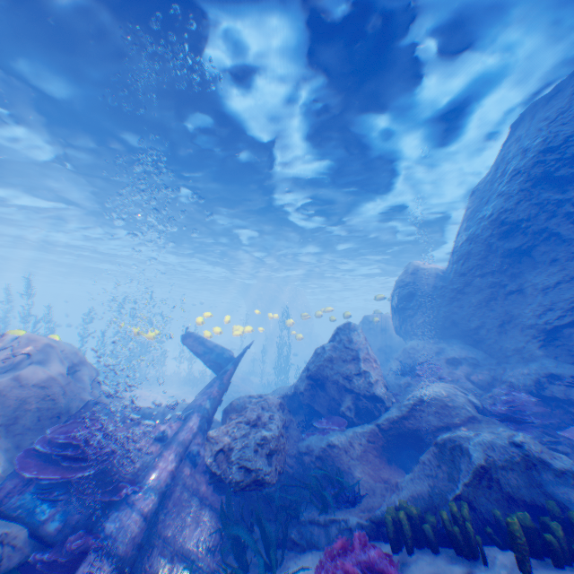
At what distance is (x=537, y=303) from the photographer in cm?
896

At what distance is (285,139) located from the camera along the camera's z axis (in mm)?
12188

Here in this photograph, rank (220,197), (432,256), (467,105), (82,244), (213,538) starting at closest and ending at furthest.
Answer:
(213,538) → (467,105) → (220,197) → (432,256) → (82,244)

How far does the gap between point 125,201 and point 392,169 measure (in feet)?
54.2

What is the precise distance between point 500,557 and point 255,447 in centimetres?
436

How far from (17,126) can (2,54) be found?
4.22 meters

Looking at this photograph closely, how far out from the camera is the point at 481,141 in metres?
11.6

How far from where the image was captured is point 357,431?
8.19 m

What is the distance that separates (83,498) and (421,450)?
8170 mm

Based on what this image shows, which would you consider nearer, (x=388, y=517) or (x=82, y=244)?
(x=388, y=517)

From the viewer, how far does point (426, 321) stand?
12.6 metres

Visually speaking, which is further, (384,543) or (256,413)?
(256,413)

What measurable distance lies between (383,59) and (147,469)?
12.7 metres

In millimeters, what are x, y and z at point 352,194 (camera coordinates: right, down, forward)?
(3703, -5286, 16344)

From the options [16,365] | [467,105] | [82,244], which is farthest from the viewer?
[82,244]

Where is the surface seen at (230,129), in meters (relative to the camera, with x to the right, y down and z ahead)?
(-2.30, -6.47, 11.79)

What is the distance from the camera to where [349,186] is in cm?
1561

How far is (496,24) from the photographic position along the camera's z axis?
7.46 metres

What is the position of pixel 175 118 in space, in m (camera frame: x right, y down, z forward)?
(-4.42, -6.66, 11.37)

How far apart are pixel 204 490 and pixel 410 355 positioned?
9.12 meters

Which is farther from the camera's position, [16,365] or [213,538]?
[16,365]

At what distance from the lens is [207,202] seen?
722 inches

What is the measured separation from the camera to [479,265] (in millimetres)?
10680
